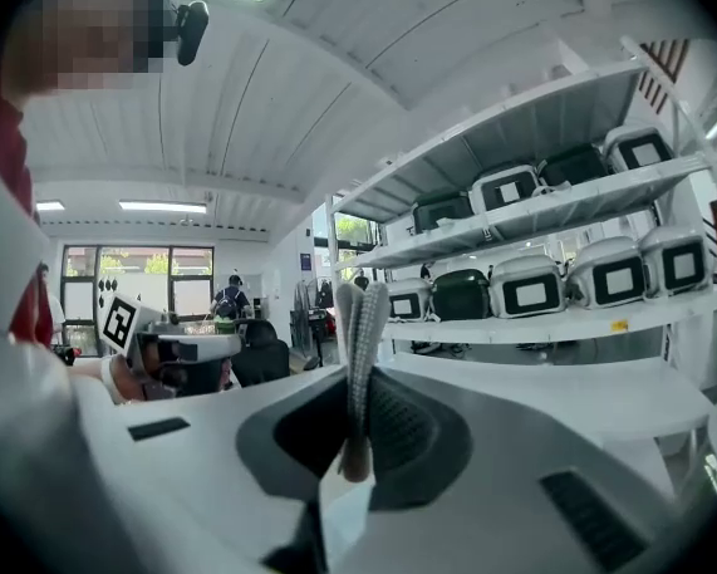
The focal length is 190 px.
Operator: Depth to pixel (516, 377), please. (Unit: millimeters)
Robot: 841
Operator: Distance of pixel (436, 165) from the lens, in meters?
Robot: 0.880
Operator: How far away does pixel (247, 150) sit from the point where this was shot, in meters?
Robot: 1.659
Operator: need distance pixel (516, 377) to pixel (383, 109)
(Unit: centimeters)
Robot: 241.0
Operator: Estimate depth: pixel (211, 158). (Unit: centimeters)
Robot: 161.3
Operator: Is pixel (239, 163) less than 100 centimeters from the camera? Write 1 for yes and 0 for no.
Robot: 0
